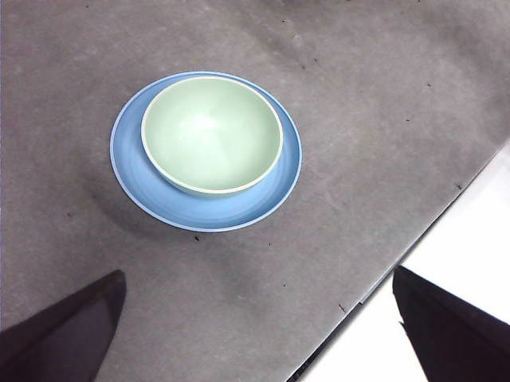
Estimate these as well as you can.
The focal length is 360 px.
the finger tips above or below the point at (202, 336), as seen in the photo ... above
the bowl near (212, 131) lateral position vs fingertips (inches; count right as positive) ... -2.2
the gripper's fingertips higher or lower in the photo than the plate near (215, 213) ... lower
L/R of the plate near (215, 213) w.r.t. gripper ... left
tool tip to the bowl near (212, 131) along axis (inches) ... 12.1
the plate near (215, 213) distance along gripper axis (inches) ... 9.1
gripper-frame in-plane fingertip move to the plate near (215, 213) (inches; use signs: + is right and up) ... [-1.9, -3.1]
